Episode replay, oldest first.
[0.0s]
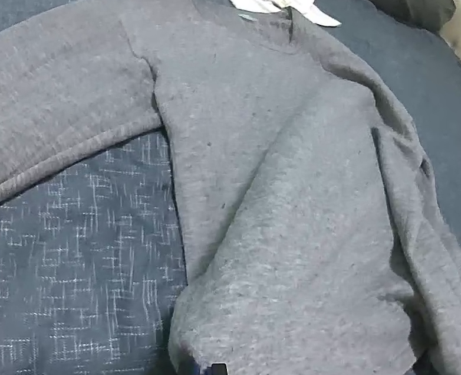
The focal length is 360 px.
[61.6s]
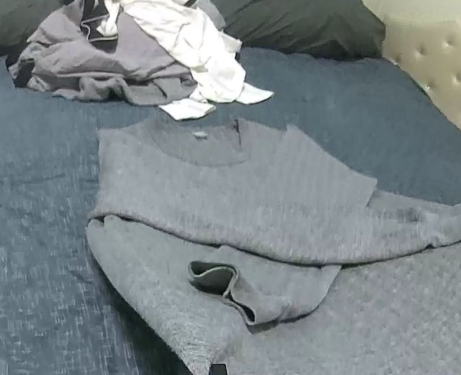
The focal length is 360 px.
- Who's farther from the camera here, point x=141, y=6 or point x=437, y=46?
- point x=437, y=46
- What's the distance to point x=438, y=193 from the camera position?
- Maybe 29.0 inches.
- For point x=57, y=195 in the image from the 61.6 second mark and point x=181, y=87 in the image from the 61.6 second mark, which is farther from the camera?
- Point x=181, y=87 in the image from the 61.6 second mark, by depth.
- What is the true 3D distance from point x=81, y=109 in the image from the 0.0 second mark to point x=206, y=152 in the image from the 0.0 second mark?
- Looks like 4.3 inches.
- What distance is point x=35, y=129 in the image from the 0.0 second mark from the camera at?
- Somewhere near 9.4 inches.
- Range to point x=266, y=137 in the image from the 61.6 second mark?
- It's 26.6 inches away.
